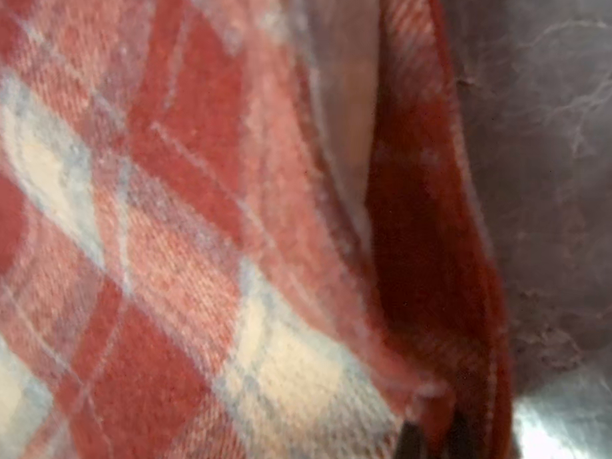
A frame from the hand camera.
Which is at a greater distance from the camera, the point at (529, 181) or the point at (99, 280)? The point at (99, 280)
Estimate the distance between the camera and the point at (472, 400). 3.8 inches
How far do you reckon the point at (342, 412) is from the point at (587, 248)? 2.6 inches
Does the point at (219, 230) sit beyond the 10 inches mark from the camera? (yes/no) No
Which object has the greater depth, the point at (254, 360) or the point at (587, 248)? The point at (254, 360)
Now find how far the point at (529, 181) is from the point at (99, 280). 4.8 inches
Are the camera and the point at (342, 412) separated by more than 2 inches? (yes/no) Yes
